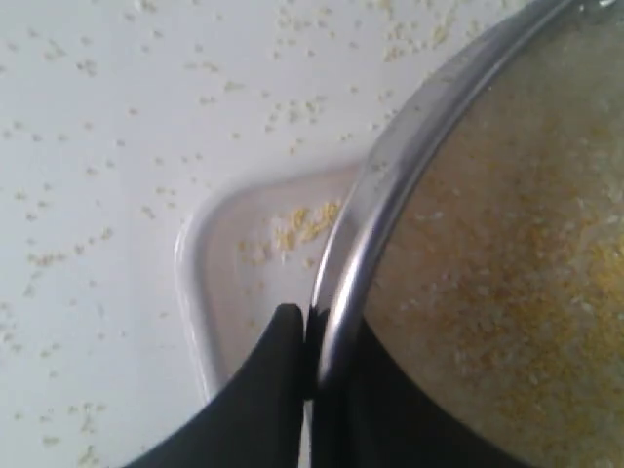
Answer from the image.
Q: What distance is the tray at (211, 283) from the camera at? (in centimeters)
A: Close to 15.9 centimeters.
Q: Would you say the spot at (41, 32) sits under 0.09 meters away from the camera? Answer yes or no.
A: No
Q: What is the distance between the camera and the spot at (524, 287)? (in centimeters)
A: The depth is 13.8 centimeters.
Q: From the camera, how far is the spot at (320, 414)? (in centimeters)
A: That's 8.6 centimeters.
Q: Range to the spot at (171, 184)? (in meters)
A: The camera is 0.153 meters from the spot at (171, 184).
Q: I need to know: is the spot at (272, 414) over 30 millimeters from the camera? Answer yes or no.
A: Yes
